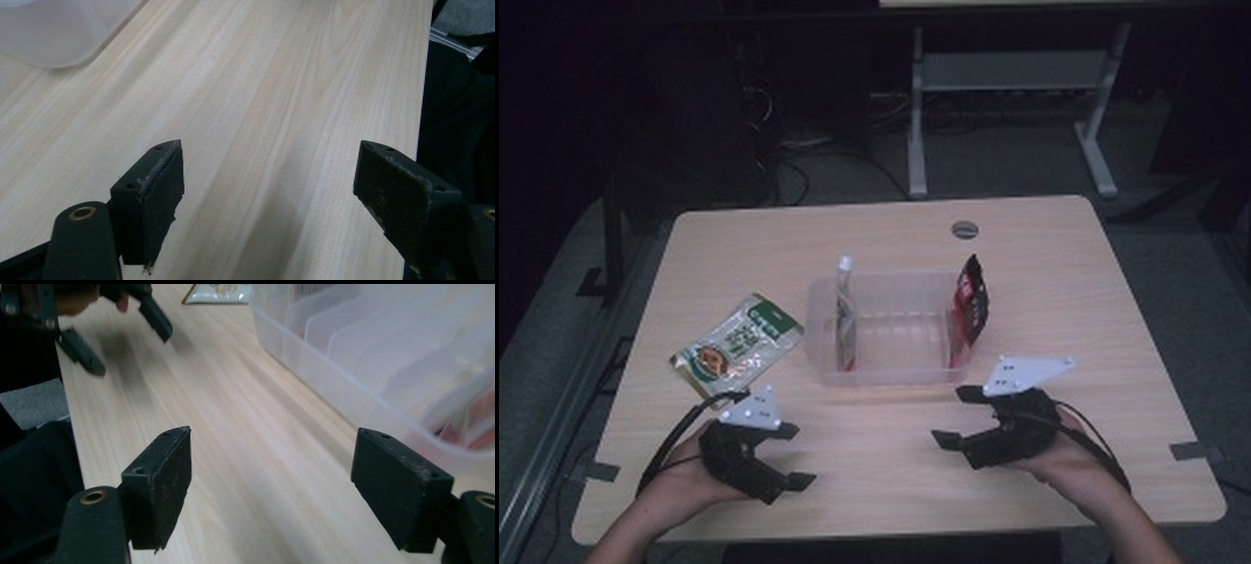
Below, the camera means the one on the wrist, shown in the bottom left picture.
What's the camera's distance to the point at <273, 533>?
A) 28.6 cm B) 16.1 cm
B
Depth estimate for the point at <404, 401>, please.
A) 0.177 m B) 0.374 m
A
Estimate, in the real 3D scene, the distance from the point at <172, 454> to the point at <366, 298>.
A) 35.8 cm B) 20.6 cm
B
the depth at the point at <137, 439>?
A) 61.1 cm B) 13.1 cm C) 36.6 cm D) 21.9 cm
D
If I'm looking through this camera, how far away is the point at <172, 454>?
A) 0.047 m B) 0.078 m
B
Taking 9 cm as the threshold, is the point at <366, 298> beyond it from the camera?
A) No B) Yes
B
